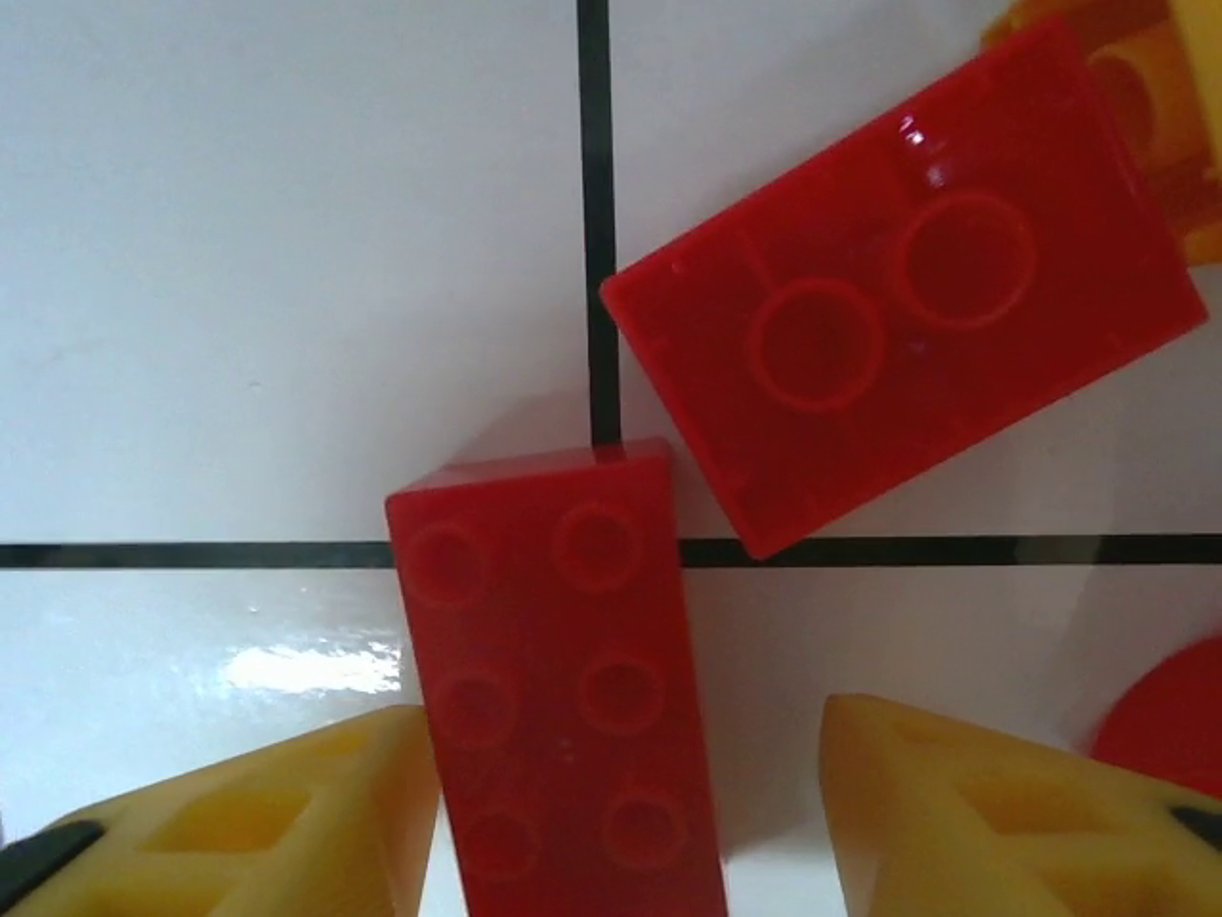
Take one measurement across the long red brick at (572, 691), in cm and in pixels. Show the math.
True span ~ 3.0 cm
Edge pixels: (428, 710), (695, 676)
Span in pixels = sqrt((695 - 428)**2 + (710 - 676)**2) = 269 px
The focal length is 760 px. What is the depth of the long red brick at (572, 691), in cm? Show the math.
Distance from the camera = focal length * true span / span in pixels = 760 * 3.0 / 269 = 8.5 cm
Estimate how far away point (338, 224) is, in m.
0.097
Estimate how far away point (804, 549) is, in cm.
9.9
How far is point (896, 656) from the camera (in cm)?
10.0
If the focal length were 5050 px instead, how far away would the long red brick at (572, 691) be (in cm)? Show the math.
Distance from the camera = focal length * true span / span in pixels = 5050 * 3.0 / 269 = 56.3 cm
